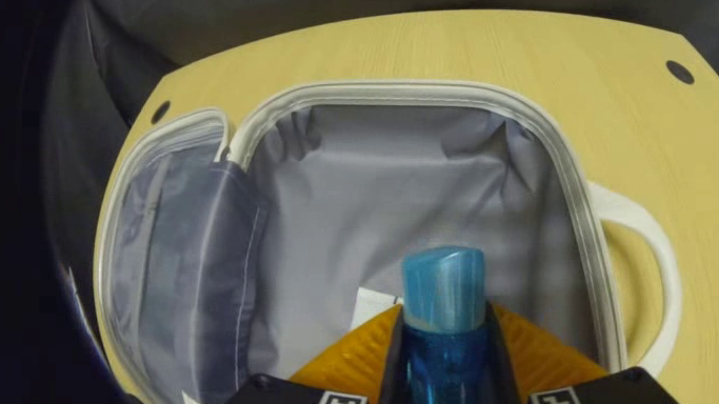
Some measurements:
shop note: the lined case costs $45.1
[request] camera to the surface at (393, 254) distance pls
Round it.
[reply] approx. 10 inches
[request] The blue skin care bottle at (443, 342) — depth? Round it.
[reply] approx. 5 inches
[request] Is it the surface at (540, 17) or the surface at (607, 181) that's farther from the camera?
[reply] the surface at (540, 17)
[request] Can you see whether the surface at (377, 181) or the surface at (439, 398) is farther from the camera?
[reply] the surface at (377, 181)
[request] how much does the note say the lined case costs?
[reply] $45.1
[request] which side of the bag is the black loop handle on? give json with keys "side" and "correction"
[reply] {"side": "right", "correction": "the loop handle is white, not black"}
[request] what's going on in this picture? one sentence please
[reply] a gripper with orange fingers is holding a blue bottle-like item over an open grey-lined bag with white trim on a light wood-look surface.
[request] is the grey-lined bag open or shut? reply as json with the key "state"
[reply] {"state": "open"}
